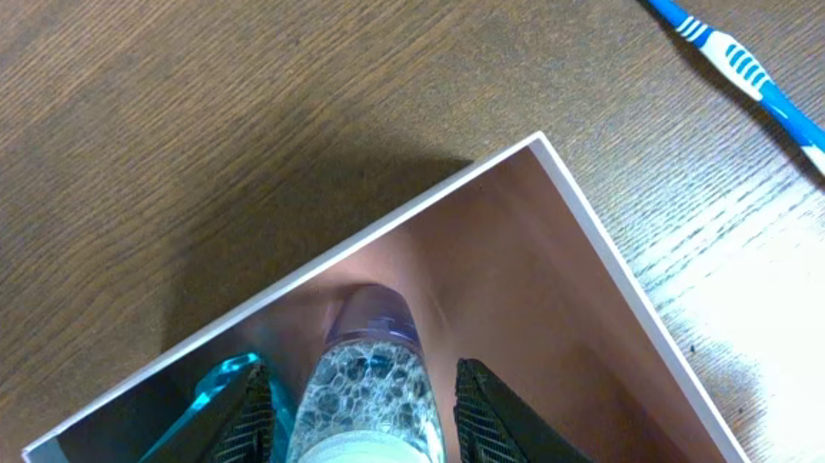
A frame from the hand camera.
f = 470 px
### If the picture were mirrored vertically, on which side of the toothbrush at (728, 63) would the bottle at (365, 432) show up, left or right?
Left.

### Which side of the bottle at (365, 432), left or right in the image, would need padding to protect it from a sideways knock against the toothbrush at (728, 63)?
Right.

### Counting pixel rows from the top of the image, which of the bottle at (365, 432) or the toothbrush at (728, 63) has the lower row index?
The toothbrush.

